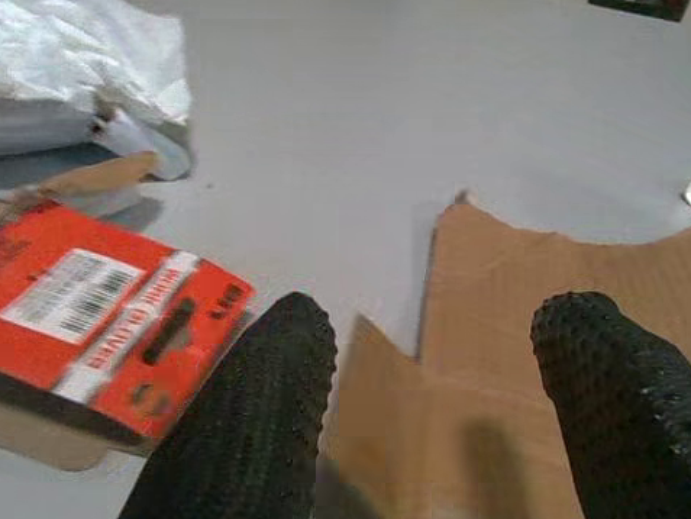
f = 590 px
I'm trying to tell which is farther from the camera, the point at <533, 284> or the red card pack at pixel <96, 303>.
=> The point at <533, 284>
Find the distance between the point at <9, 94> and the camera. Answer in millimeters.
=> Around 173 millimeters
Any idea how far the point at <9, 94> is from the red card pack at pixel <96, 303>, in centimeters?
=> Around 7.2 centimeters
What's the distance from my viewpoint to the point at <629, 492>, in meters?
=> Around 0.068 meters
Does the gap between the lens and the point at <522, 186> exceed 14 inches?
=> No
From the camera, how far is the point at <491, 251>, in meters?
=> Around 0.200 meters
